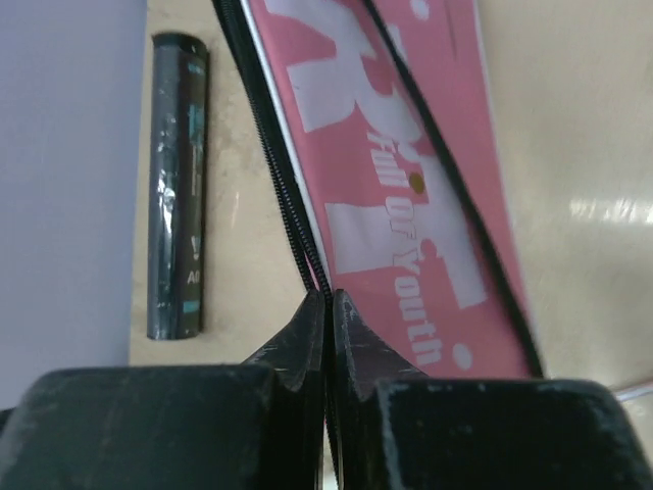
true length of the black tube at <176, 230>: 38.2 centimeters
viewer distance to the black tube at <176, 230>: 50.9 centimeters
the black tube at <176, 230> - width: 6.3 centimeters
